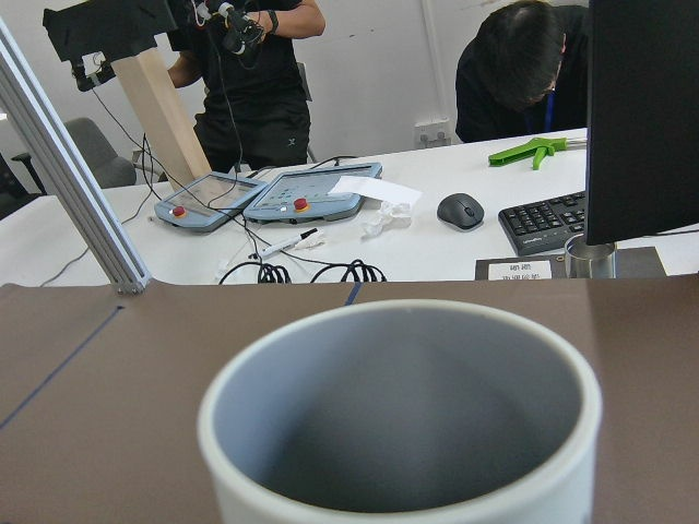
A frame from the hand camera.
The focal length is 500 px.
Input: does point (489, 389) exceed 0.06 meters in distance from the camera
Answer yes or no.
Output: yes
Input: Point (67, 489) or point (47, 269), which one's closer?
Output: Point (67, 489) is nearer.
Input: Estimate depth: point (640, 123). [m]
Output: Depth: 0.501 meters.
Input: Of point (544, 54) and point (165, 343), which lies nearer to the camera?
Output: Point (165, 343) is closer.
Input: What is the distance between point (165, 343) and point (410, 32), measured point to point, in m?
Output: I'd say 2.043 meters.
